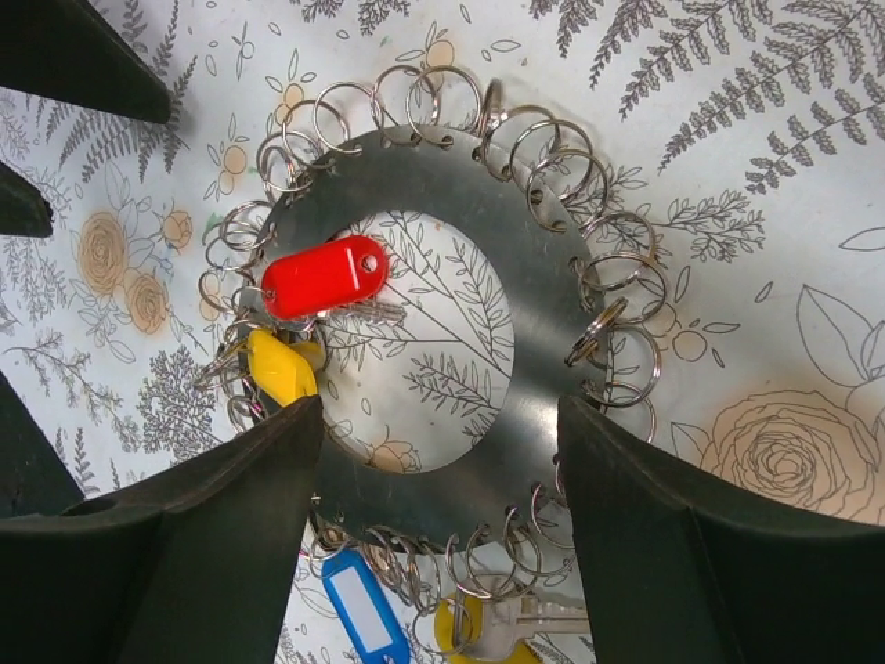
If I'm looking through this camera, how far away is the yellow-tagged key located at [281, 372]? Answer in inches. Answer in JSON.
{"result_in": 7.2}
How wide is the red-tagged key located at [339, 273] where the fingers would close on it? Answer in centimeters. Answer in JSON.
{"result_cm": 2.1}
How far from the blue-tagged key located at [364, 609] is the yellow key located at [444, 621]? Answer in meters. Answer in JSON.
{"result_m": 0.044}
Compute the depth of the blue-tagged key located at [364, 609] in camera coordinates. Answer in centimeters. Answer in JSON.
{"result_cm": 19.5}
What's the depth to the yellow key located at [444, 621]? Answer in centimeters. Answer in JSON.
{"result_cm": 16.4}
